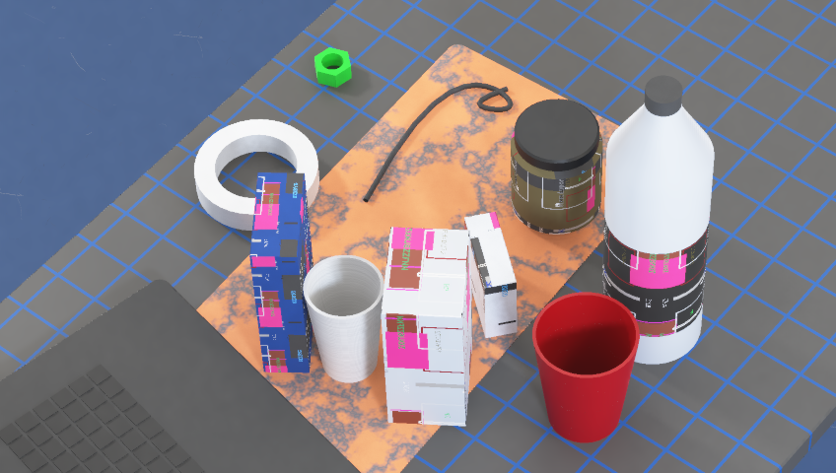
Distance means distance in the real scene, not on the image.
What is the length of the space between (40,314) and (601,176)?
0.517 m

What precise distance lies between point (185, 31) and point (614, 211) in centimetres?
158.4

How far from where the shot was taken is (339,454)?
95.97 inches

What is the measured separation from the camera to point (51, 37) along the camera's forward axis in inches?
151.92

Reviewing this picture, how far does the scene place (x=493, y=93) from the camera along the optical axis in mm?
2696

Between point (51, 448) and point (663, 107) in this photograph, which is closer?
point (663, 107)

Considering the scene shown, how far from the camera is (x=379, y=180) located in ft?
8.645

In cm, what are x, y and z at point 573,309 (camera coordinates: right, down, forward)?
(13.1, 6.2, 242.0)

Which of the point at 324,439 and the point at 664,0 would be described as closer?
the point at 324,439

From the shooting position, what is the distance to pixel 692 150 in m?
2.316

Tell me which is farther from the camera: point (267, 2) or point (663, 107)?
point (267, 2)

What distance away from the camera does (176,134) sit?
3744mm

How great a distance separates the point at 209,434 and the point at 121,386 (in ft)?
0.307

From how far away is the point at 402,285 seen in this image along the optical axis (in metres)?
2.366

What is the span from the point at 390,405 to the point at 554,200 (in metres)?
0.249

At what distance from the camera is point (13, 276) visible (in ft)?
11.828

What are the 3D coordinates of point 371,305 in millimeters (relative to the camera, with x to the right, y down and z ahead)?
(-39, 59, 2417)

